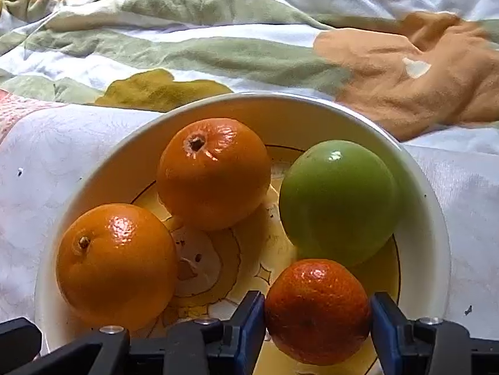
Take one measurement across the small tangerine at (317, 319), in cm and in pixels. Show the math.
Physical span ≈ 3.5 cm
Endpoints: (317, 259), (317, 365)
Apparent span = 365 - 259 = 106 px
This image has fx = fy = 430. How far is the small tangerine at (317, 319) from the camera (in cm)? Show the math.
Depth = focal length · physical span / apparent span = 430 · 3.5 / 106 = 14.2 cm
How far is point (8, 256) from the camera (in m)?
0.24
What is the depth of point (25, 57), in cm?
77.1
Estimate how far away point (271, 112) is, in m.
0.24
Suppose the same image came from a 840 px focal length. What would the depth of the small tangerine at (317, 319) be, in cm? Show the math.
Depth = focal length · physical span / apparent span = 840 · 3.5 / 106 = 27.7 cm
